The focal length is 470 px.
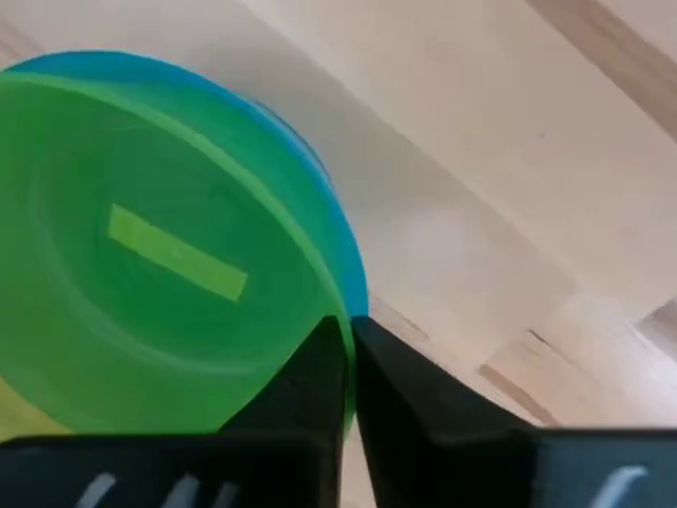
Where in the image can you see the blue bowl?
(339, 248)

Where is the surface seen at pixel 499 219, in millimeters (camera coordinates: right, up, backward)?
(51, 11, -153)

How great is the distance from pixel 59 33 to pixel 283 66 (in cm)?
7.4

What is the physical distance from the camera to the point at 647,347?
16.8 centimetres

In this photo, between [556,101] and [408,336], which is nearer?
[556,101]

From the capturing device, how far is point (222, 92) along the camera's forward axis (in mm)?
130

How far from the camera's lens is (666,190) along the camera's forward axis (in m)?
0.144

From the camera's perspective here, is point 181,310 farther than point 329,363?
Yes

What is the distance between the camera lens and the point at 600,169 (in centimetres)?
14.3

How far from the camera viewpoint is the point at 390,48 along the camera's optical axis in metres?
0.135

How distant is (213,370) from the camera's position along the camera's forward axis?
0.476ft

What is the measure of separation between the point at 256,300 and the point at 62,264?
0.196 ft

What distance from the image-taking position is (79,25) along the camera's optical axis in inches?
5.53

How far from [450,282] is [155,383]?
0.337ft

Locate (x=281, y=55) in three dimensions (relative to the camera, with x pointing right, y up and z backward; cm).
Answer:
(-1.7, 5.9, -13.9)

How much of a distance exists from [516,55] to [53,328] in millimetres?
157

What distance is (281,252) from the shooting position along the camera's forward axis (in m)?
0.135

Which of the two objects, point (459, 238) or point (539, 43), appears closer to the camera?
point (539, 43)
